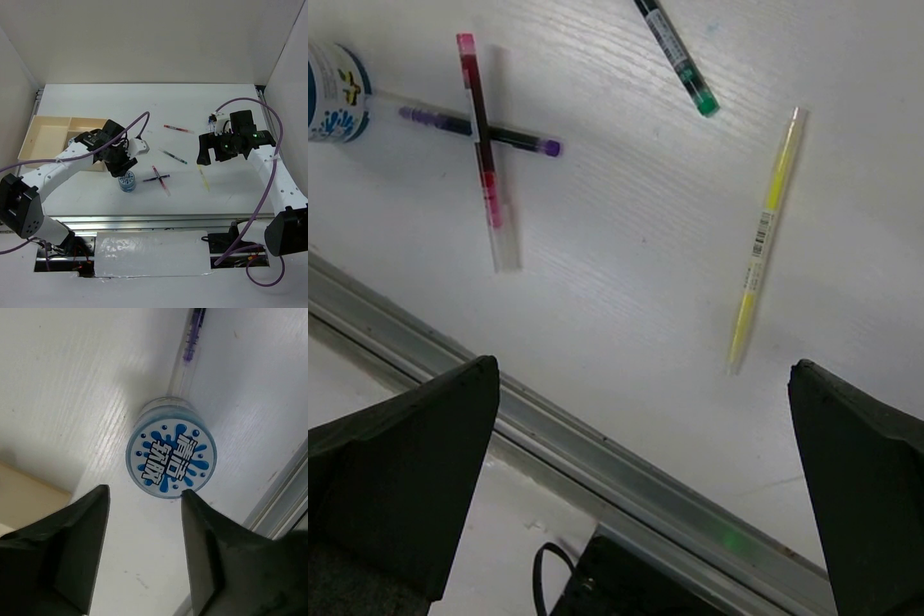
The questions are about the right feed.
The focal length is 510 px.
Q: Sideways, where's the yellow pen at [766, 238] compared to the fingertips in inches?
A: Roughly 2.4 inches to the right for the yellow pen at [766, 238].
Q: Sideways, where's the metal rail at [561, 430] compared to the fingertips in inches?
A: Roughly 2.6 inches to the left for the metal rail at [561, 430].
